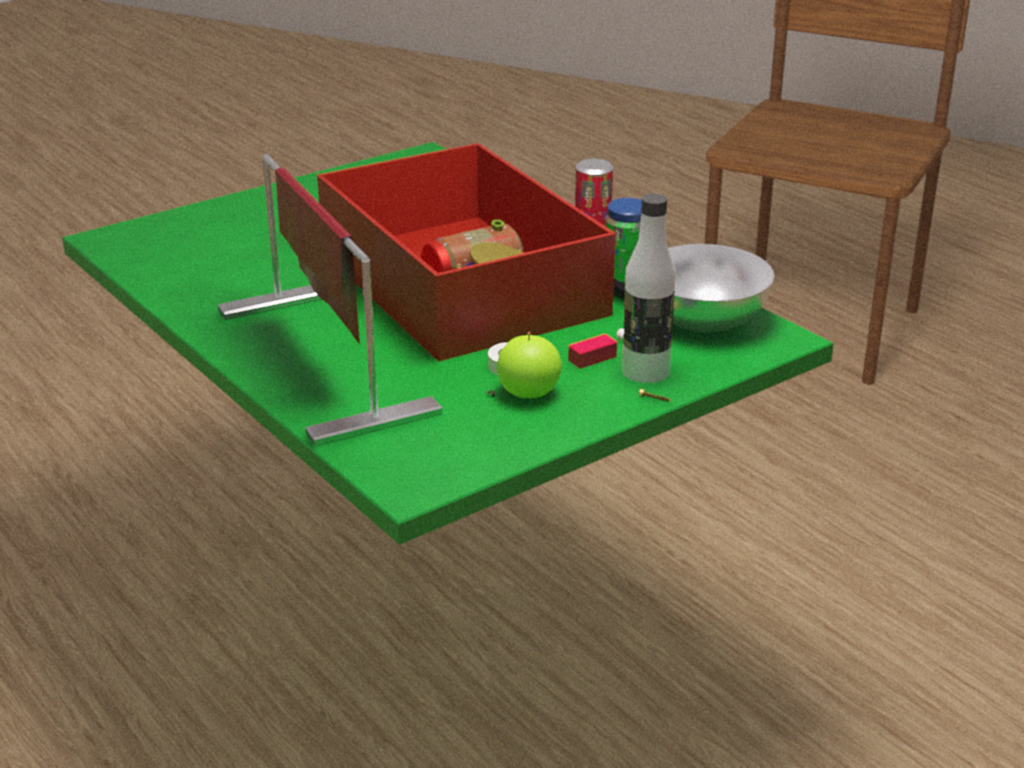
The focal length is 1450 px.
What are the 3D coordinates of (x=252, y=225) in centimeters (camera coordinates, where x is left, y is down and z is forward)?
(39.4, -24.1, 220.9)

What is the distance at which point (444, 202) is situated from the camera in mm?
2185

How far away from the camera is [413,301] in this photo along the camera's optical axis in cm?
186.2

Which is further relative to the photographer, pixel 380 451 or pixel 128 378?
pixel 128 378

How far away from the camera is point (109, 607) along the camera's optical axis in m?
2.489

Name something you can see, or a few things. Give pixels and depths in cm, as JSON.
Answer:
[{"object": "block", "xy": [592, 351], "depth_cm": 181.8}]

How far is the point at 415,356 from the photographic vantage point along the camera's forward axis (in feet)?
6.069

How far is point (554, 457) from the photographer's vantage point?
64.73 inches

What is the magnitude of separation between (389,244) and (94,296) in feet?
6.062

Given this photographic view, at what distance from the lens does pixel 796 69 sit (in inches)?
181.65

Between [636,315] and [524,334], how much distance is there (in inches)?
7.54

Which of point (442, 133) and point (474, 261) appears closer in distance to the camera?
point (474, 261)

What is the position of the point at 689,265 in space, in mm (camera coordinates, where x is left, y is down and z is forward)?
(-242, -161, 1980)

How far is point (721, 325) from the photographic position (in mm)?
1861

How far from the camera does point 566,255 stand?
186.3cm

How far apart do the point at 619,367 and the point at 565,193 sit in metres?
2.317

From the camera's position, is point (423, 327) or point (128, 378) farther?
point (128, 378)

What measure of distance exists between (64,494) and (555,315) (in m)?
1.310
